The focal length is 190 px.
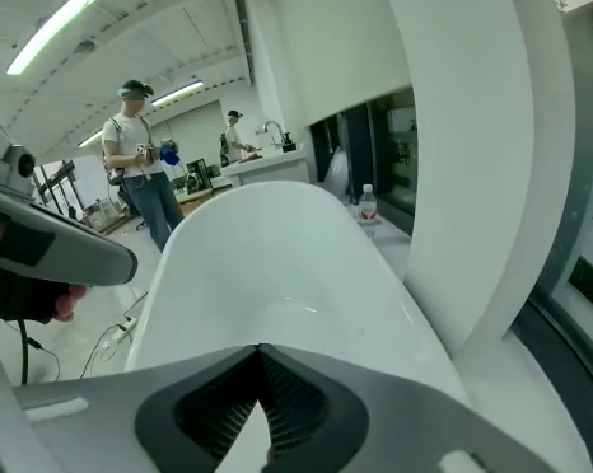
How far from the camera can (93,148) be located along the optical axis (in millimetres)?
3397

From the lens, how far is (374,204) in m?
0.742

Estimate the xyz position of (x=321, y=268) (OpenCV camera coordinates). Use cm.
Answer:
(10.9, 13.9, 83.4)

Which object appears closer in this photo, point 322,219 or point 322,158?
point 322,219

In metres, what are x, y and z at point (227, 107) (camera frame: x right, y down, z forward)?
(-1.726, -3.538, 4.481)

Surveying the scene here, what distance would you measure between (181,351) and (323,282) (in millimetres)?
610

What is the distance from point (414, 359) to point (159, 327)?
1.934 ft

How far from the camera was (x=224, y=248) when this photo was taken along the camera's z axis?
876mm

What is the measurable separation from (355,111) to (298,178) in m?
0.509

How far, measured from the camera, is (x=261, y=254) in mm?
951

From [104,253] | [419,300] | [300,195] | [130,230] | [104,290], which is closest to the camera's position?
[104,253]

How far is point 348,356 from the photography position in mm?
591

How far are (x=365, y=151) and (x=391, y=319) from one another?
0.988 m

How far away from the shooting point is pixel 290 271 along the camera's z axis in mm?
958

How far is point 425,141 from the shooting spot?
1.030 ft

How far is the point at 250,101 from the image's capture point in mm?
4511

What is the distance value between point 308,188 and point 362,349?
67.7cm

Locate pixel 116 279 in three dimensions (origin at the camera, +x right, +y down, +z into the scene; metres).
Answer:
(-0.119, 0.027, 0.092)

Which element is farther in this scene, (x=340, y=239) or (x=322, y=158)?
(x=322, y=158)

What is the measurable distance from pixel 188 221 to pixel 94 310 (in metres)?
1.694

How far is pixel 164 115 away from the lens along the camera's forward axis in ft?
13.767

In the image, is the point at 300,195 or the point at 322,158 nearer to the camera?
the point at 300,195

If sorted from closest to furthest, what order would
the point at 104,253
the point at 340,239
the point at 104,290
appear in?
the point at 104,253 < the point at 340,239 < the point at 104,290
